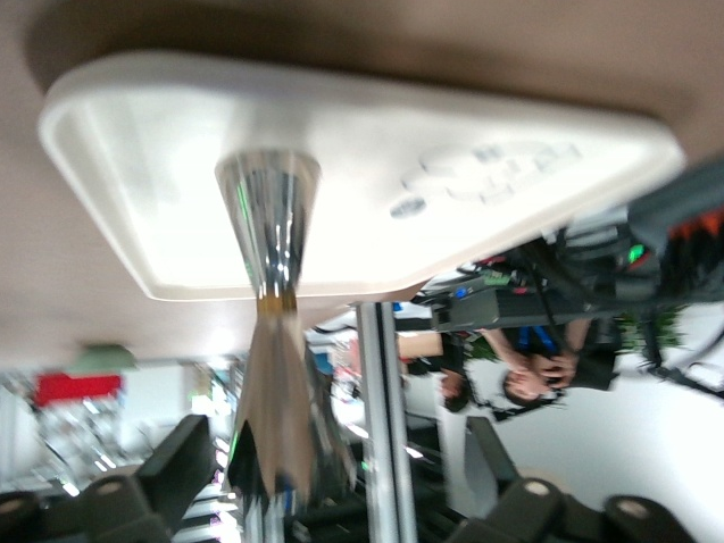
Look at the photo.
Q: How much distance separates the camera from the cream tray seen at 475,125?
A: Roughly 14.9 cm.
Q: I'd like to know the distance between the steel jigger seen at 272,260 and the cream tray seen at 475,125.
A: Roughly 8.6 cm.
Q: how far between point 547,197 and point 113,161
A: Roughly 19.6 cm.
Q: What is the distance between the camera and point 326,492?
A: Roughly 14.4 cm.
